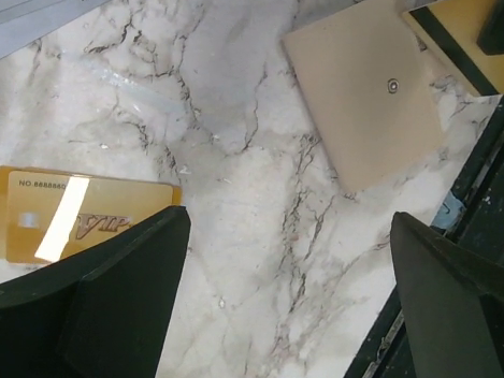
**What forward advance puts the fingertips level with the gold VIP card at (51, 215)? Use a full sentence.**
Measured along the approach axis, the fingertips are short of the gold VIP card at (51, 215) by 50mm.

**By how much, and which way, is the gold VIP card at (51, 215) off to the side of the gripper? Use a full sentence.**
The side-to-side move that centers the gripper on the gold VIP card at (51, 215) is 136mm to the left.

